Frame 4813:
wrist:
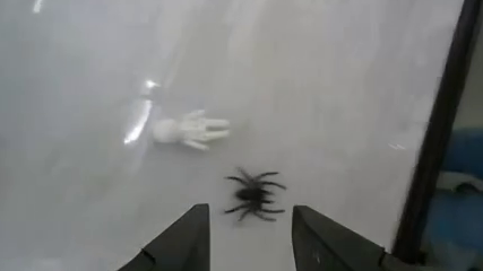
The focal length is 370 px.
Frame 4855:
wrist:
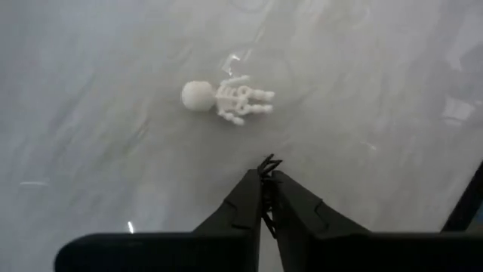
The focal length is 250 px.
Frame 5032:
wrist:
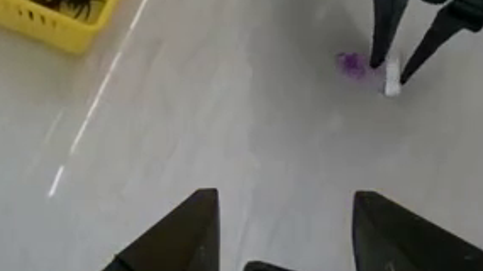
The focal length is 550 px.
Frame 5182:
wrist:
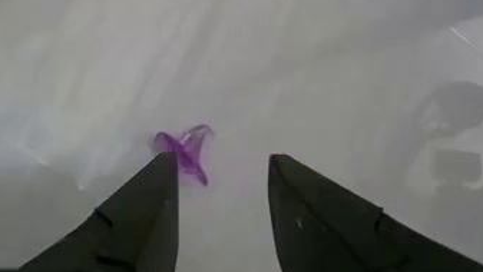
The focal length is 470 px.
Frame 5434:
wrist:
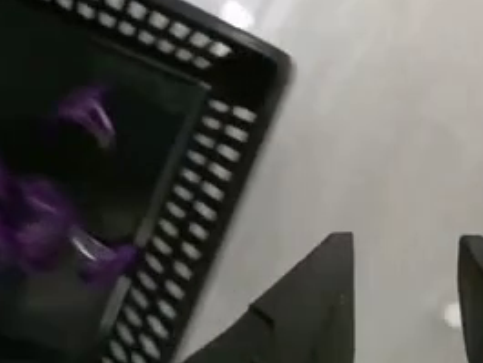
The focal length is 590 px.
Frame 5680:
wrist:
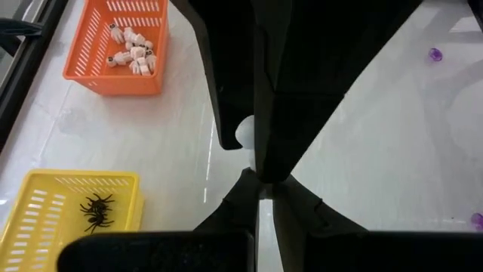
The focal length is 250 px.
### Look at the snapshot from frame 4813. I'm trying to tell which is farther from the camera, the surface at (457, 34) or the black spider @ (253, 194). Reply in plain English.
Comparing the black spider @ (253, 194) and the surface at (457, 34), the more distant object is the surface at (457, 34).

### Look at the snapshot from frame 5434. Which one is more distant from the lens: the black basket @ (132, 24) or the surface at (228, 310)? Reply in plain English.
Looking at the black basket @ (132, 24) and the surface at (228, 310), the one further back is the surface at (228, 310).

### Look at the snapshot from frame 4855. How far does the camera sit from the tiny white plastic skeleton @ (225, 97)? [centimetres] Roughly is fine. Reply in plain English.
Seen from the camera, the tiny white plastic skeleton @ (225, 97) lies at a depth of 9cm.

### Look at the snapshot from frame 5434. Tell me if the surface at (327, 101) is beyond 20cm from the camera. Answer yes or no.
Yes.

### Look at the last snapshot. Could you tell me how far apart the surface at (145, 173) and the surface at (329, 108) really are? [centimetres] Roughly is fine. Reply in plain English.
The distance from the surface at (145, 173) to the surface at (329, 108) is 28cm.

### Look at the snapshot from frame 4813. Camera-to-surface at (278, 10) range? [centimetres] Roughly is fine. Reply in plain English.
Measured from the camera, the surface at (278, 10) is 20cm away.

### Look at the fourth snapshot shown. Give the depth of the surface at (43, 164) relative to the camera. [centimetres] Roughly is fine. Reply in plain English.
As far as I can tell, the surface at (43, 164) is 14cm from the camera.

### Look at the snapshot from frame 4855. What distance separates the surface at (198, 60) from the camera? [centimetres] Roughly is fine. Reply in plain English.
The distance between the lens and the surface at (198, 60) is 9cm.

